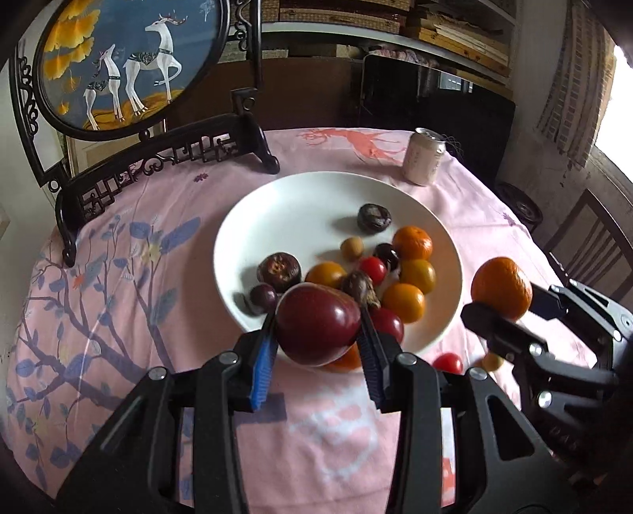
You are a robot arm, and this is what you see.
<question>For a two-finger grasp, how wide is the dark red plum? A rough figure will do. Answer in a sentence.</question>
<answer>The true width of the dark red plum is 4 cm.</answer>
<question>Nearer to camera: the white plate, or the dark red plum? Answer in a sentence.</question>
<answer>Of the white plate and the dark red plum, nearest the camera position is the dark red plum.</answer>
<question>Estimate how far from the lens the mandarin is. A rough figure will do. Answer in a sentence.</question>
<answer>Relative to the camera, the mandarin sits at a depth of 10 cm.</answer>
